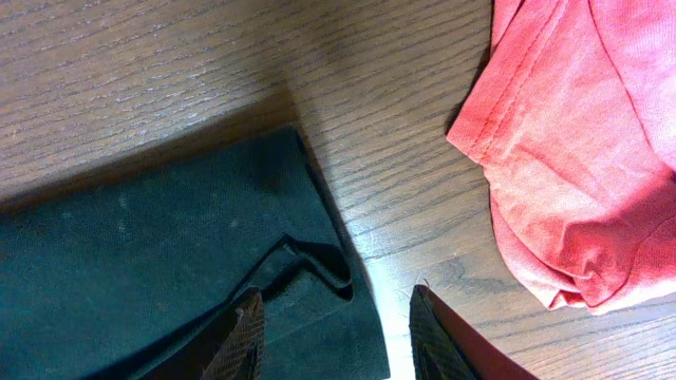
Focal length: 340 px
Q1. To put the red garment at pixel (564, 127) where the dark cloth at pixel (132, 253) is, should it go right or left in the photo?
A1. Left

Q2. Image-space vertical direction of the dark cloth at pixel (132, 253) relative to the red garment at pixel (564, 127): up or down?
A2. Down

